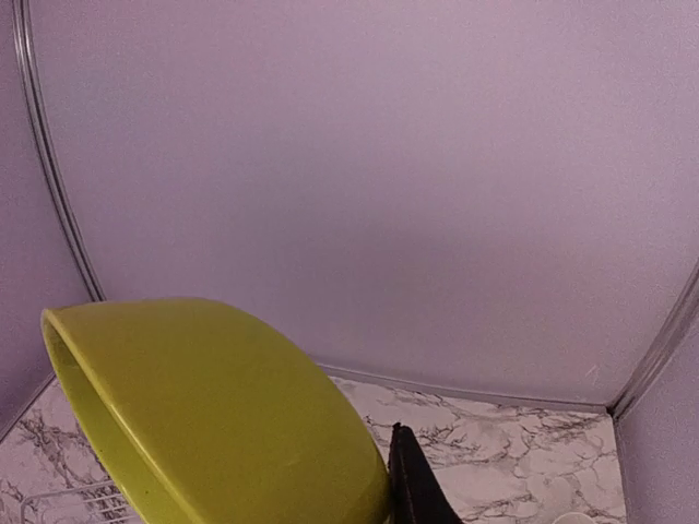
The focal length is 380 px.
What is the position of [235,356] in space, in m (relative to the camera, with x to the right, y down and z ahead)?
(-0.020, 0.019, 0.069)

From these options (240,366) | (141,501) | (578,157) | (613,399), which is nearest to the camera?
(240,366)

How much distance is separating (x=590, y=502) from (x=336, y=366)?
0.519 metres

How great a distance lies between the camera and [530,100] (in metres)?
0.372

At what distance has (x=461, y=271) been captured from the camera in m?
0.518

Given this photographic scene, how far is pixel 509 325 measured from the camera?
0.541 meters

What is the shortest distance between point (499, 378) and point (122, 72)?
0.824 metres

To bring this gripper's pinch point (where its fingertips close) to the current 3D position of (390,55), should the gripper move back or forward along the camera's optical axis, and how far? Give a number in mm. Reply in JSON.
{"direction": "forward", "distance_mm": 299}

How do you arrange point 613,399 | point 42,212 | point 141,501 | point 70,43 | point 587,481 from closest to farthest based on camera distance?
point 141,501
point 587,481
point 70,43
point 613,399
point 42,212

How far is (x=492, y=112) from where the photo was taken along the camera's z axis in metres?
0.395

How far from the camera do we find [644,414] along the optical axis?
0.480 m

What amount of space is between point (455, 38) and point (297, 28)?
0.190 m

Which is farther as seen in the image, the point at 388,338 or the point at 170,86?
the point at 388,338

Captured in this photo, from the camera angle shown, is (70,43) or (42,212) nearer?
(70,43)

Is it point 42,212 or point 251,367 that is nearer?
point 251,367

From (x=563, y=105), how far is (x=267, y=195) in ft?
1.374

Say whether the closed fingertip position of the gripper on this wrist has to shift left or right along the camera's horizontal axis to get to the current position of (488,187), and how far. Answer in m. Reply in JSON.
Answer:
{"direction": "right", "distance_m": 0.186}

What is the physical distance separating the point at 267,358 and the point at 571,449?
2.181 feet

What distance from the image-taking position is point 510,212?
17.78 inches

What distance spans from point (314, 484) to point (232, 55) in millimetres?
513

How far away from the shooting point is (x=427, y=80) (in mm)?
397

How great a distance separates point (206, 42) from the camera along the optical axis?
43.6 centimetres

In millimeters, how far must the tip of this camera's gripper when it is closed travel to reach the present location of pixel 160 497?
77

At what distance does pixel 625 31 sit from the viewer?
28.7cm

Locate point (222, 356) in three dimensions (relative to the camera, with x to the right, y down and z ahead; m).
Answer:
(-0.022, 0.018, 0.067)

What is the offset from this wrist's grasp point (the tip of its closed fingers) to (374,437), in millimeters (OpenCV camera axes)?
(54, 235, 470)

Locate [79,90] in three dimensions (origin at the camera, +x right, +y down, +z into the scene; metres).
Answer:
(-0.480, -0.312, 0.528)
